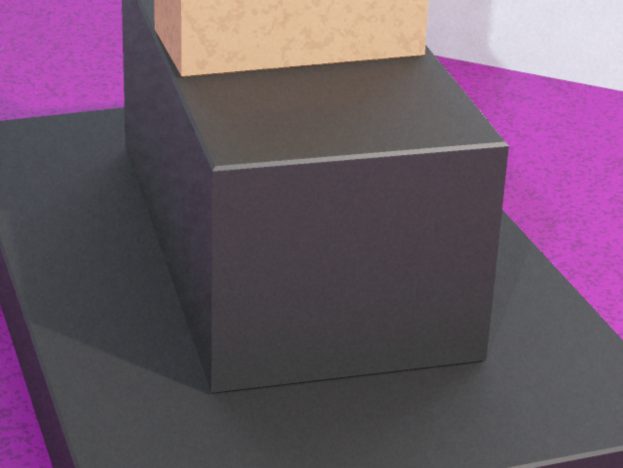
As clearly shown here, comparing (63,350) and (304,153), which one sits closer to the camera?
(304,153)

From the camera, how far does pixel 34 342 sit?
1.309ft

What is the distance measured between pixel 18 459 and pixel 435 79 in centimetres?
14.2

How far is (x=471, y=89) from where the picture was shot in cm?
60.8

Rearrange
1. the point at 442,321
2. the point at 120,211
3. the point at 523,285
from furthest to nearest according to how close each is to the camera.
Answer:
the point at 120,211
the point at 523,285
the point at 442,321

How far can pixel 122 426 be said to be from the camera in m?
0.37

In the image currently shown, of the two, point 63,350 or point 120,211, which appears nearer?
point 63,350

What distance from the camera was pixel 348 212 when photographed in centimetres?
36.6

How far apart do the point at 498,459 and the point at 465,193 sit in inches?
2.45

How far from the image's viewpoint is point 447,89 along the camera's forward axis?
1.290 feet

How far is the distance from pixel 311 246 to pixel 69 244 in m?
0.10

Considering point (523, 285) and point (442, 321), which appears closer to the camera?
point (442, 321)

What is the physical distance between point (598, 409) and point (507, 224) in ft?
0.30

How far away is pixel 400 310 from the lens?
0.38m

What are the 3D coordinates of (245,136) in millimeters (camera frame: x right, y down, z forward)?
(-15, -23, 366)

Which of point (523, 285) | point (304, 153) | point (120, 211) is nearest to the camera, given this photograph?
point (304, 153)

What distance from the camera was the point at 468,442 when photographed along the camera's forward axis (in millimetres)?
368

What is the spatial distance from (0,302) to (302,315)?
0.395 ft

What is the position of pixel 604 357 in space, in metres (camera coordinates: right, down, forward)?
(0.075, 0.031, 0.402)

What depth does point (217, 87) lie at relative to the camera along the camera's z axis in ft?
1.28

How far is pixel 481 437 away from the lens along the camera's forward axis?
0.37m

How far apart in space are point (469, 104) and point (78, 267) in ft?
0.39

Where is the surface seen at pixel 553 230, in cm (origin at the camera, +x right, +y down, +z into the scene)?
(7.8, -0.1, 51.2)
